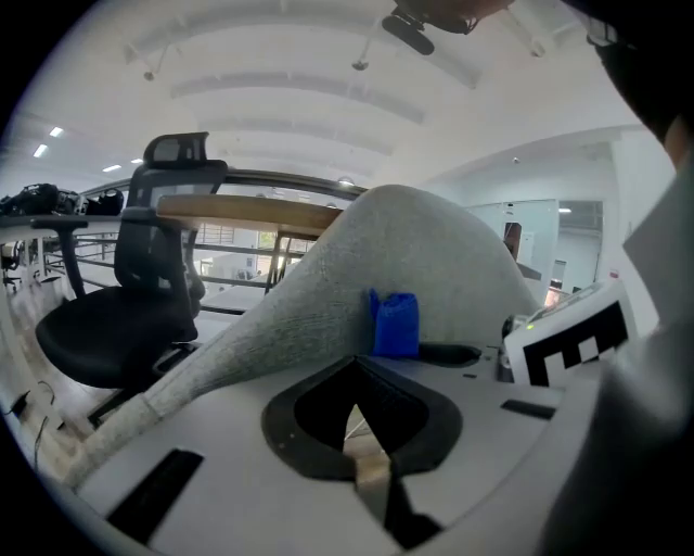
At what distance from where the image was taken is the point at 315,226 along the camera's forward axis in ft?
0.604

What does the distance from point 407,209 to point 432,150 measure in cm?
349.6

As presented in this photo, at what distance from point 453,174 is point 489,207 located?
5.737 ft

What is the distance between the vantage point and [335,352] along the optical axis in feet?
0.400

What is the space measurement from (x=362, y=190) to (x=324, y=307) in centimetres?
84.6

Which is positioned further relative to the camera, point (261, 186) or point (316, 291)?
point (261, 186)

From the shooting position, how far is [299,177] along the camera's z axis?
0.722m

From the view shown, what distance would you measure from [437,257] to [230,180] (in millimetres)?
958

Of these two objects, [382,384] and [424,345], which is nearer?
[382,384]

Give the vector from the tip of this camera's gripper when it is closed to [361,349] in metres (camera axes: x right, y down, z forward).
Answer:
(0.003, 0.011, 0.028)

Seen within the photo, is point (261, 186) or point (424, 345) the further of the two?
point (261, 186)

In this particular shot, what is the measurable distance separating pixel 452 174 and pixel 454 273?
3.149 meters

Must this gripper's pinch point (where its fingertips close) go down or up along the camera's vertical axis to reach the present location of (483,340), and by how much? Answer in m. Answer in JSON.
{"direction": "down", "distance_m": 0.044}

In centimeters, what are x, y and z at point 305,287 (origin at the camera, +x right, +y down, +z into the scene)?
(-3.1, 0.7, 11.3)

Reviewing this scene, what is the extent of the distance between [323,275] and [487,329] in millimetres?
255

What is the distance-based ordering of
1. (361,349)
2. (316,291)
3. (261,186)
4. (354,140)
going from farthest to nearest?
(354,140), (261,186), (361,349), (316,291)

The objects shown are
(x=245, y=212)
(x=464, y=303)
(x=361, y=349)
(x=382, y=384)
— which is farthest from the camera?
(x=464, y=303)

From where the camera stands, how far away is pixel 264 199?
0.163m

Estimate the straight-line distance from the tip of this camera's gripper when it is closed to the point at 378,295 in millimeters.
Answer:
58

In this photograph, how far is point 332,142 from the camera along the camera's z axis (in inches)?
143.45

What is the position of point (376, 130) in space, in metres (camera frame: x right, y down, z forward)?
(0.640, -3.457, 3.107)

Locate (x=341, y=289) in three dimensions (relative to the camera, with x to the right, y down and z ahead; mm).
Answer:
(-7, 10, 128)

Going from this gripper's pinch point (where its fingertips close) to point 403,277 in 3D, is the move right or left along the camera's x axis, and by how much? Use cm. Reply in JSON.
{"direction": "right", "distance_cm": 4.9}

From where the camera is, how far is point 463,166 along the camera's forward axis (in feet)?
6.343

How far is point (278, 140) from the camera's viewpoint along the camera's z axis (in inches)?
137.30

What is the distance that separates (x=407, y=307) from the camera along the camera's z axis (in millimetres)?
142

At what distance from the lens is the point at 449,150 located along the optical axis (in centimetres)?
202.5
